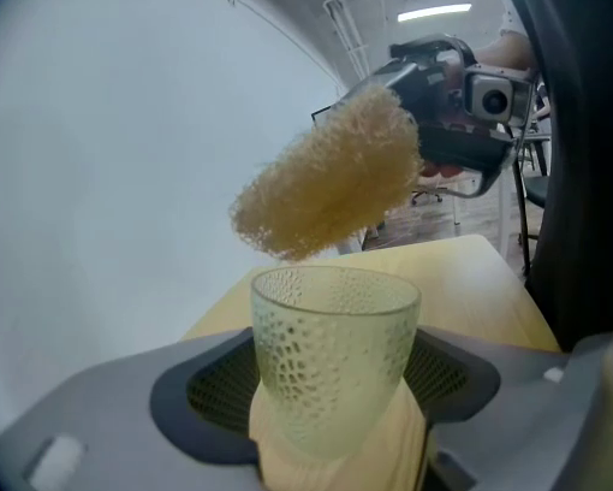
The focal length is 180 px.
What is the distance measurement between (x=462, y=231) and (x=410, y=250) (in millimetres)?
1601

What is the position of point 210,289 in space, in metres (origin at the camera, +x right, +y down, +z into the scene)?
(-0.248, 0.113, 0.443)

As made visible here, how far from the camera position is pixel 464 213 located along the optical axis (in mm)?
1532

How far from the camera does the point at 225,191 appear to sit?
511 mm

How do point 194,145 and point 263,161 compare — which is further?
point 263,161

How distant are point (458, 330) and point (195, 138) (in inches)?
26.81

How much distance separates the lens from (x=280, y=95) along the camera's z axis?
80.6 centimetres

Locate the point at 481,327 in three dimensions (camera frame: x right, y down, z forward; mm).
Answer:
(190, 95, 136)

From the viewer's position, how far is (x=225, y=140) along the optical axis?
51.6 centimetres

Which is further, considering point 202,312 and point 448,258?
point 202,312

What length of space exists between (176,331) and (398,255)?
50.4cm

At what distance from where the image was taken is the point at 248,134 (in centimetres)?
60.1

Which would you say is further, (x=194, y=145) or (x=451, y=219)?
(x=451, y=219)

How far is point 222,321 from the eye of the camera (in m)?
0.362

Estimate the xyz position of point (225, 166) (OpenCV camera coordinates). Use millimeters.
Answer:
(-254, -239, 514)

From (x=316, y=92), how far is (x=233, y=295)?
1.700 m

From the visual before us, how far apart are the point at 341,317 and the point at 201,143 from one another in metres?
0.590

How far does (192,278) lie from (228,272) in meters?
0.106

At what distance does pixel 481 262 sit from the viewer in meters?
0.207

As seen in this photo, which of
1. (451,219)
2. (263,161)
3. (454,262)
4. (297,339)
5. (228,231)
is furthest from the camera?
(451,219)

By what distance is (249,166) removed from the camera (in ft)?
1.970

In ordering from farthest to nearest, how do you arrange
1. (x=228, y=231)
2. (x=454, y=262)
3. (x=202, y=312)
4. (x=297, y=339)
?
(x=228, y=231), (x=202, y=312), (x=454, y=262), (x=297, y=339)

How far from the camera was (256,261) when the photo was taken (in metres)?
0.589
